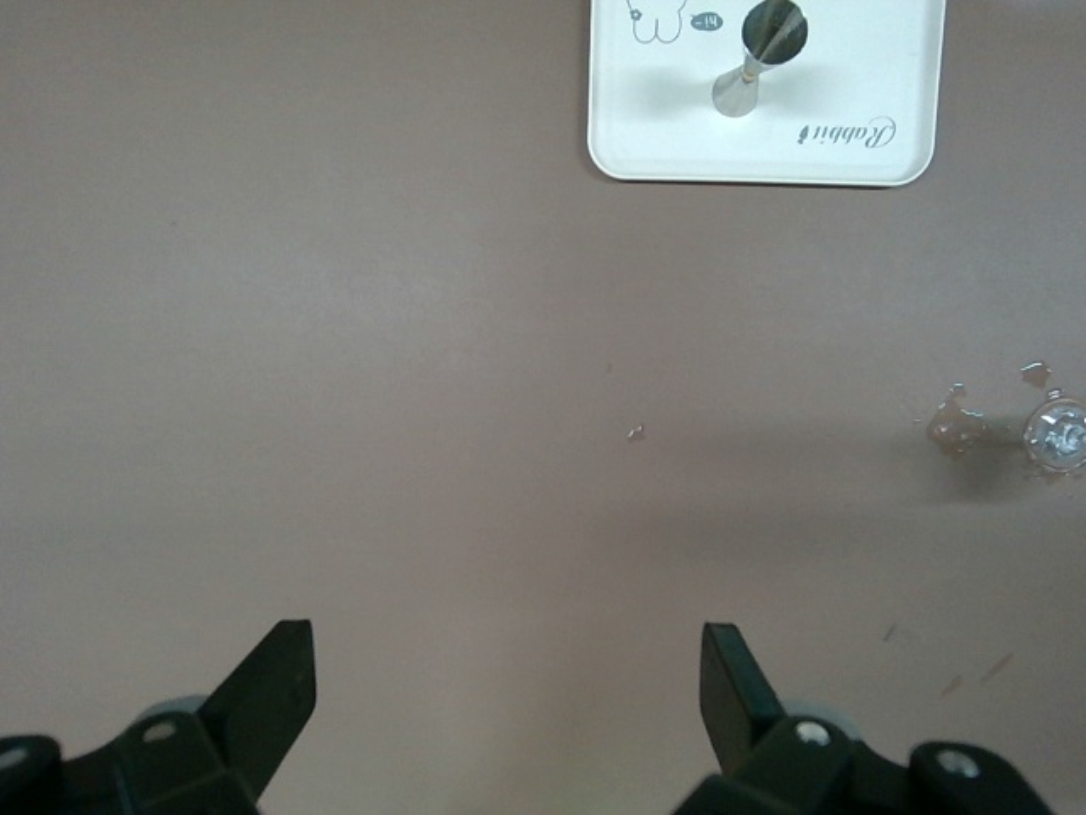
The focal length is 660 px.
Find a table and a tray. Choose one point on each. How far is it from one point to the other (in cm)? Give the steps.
Table: at (509, 666), depth ≈ 64.2 cm
Tray: at (645, 102), depth ≈ 58.7 cm
Offset across the image ≈ 54.0 cm
Depth offset = 64.2 - 58.7 = 5.5 cm
Distance = √(offset across the image² + depth offset²) = √(54.0² + 5.5²) = 54.3 cm
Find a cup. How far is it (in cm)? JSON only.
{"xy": [755, 51], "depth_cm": 47.9}
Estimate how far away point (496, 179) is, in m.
0.596
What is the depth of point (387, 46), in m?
0.585
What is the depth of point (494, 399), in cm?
61.6
